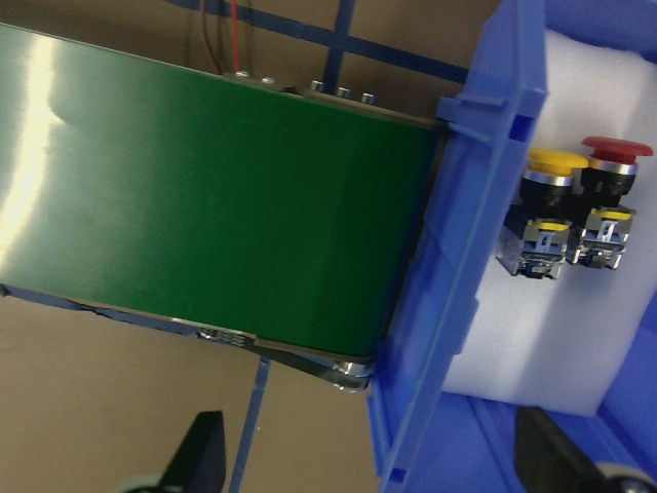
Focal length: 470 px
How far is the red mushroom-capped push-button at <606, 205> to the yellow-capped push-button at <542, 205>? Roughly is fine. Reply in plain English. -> Straight-line distance, the red mushroom-capped push-button at <606, 205> to the yellow-capped push-button at <542, 205>: 0.04 metres.
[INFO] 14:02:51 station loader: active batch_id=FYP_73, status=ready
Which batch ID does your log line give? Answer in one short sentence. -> The batch ID in the log is FYP_73.
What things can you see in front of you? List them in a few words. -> Green conveyor belt, blue bin, two push-buttons, tiled floor, gripper fingers
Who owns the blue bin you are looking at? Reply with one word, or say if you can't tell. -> Unknown
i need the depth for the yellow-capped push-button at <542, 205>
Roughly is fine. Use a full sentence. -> In this image, the depth of the yellow-capped push-button at <542, 205> is roughly 0.30 metres.
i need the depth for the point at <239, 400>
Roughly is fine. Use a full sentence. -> By my estimate, the point at <239, 400> is 0.40 metres from the camera.
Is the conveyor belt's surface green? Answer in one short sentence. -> Yes, the belt's surface is green.
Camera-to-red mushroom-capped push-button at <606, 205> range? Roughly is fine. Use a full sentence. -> In camera coordinates, the red mushroom-capped push-button at <606, 205> has a depth of 0.30 metres.
